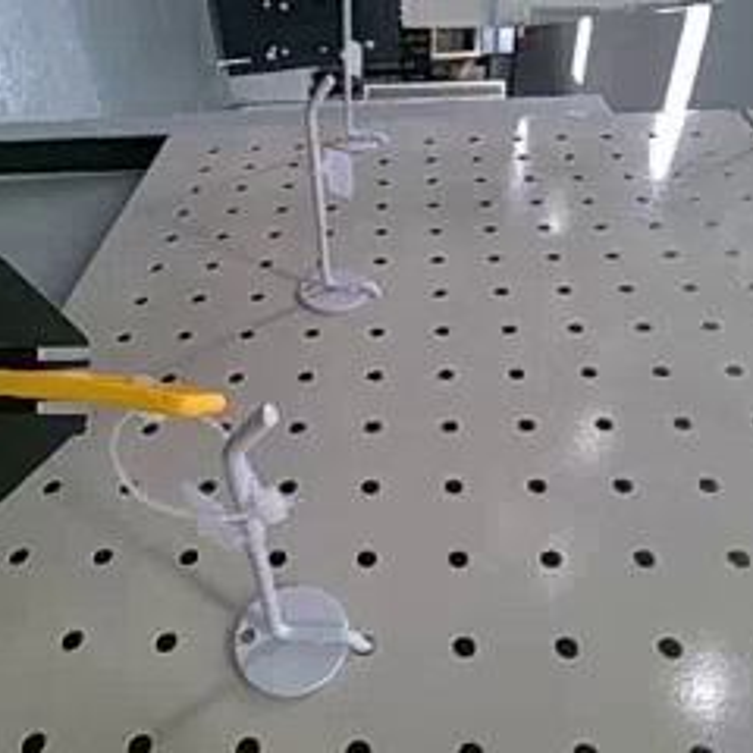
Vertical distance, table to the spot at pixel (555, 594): 0.0 centimeters
